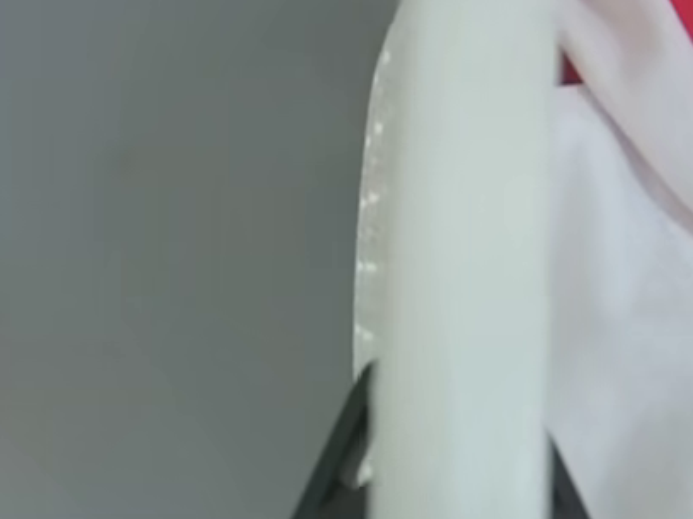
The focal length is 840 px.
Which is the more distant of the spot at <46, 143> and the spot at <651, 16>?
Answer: spot at <46, 143>
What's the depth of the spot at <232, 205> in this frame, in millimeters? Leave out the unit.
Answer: 238
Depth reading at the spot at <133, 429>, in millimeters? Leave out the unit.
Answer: 229
